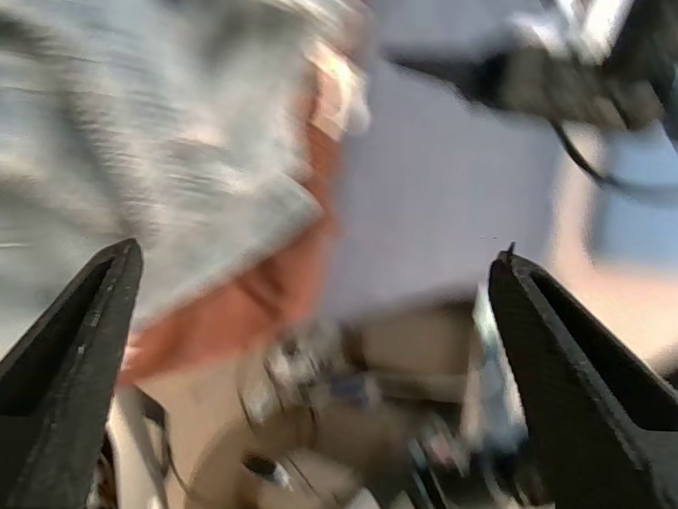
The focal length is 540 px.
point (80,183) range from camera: 294 mm
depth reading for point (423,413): 1585 mm
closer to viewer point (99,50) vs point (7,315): point (7,315)
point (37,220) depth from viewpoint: 273 mm
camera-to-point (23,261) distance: 270 mm
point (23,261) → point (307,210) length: 239 mm
